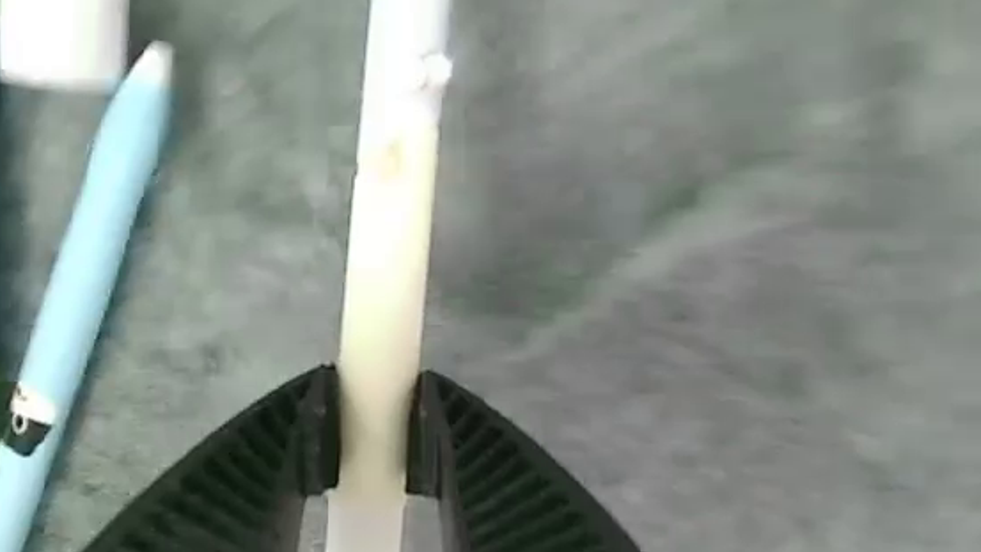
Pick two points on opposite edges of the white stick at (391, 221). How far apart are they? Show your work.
Physical size ≈ 1.3 cm
Opposite edges: (352, 218), (430, 225)
Apparent size = √((430 - 352)² + (225 - 218)²) = 78 px
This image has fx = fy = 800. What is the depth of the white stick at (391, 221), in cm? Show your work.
Depth = focal length × physical size / apparent size = 800 × 1.3 / 78 = 13.3 cm
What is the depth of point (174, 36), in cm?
15.2
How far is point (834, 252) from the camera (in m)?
0.17
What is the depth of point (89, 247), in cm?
15.3
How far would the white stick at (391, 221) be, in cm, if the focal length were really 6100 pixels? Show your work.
Depth = focal length × physical size / apparent size = 6100 × 1.3 / 78 = 101.7 cm
